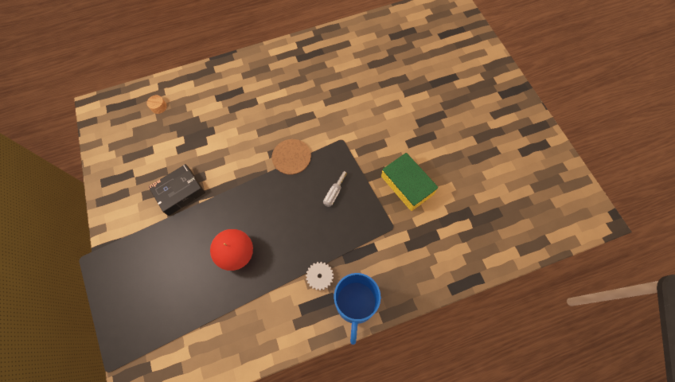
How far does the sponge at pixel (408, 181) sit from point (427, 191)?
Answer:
1.7 inches.
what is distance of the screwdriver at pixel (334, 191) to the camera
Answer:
31.2 inches.
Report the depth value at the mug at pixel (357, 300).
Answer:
28.6 inches.
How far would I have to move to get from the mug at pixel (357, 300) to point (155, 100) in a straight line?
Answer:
25.9 inches.
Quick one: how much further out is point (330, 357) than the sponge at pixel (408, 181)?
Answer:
21.2 inches.
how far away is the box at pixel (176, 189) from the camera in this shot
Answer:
31.3 inches.
